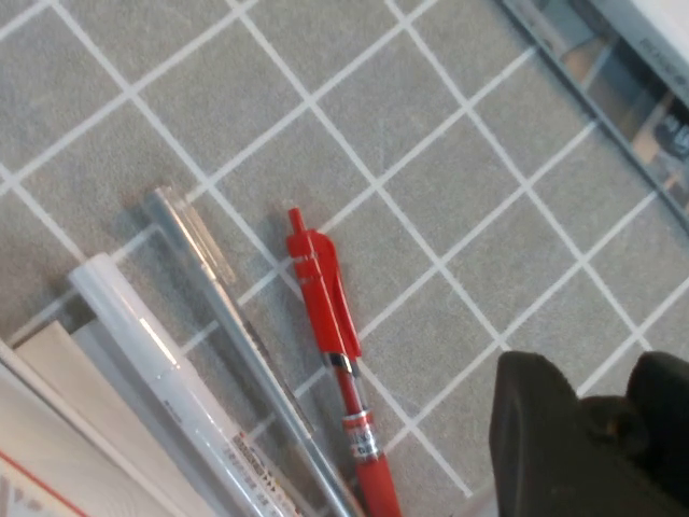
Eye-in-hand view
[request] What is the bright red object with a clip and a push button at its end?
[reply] It is a retractable click pen.
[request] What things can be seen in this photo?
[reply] A red pen, a slim silver pen, a white marker, some pale flat items, part of a box-like object and dark gripper fingers are in view on a grey cloth.
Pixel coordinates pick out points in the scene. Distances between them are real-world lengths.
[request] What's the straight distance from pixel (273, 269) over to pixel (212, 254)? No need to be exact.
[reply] ~1 in
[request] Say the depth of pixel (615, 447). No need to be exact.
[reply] ~3 in
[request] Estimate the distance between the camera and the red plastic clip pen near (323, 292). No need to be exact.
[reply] ~9 in
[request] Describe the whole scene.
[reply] Several writing tools lie side by side on a grey fabric surface patterned with a white grid. Pale flat items sit in the lower left corner, and a box-like object with a picture on its side is partly visible at the upper right. Dark gripper fingers reach in from the lower right.
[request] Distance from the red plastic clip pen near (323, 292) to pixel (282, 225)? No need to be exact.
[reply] ~1 in
